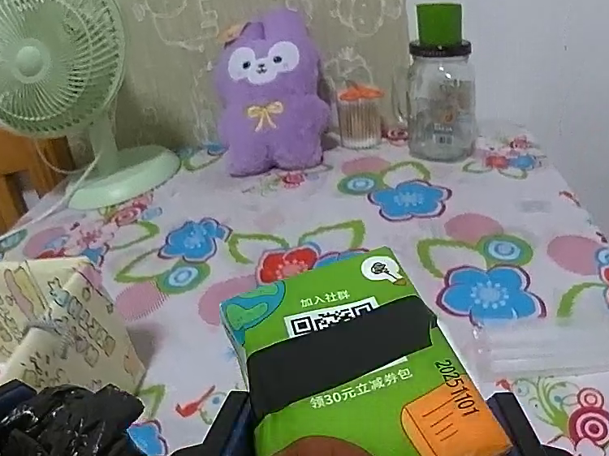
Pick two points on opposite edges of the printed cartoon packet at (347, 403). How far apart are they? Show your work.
Actual span ≈ 4.8 cm
Edge pixels: (255, 435), (461, 364)
Apparent span = sqrt((461 - 255)^2 + (435 - 364)^2) = 218 px
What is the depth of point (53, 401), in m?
0.128
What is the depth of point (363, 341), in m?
0.116
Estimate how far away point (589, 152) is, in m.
0.719
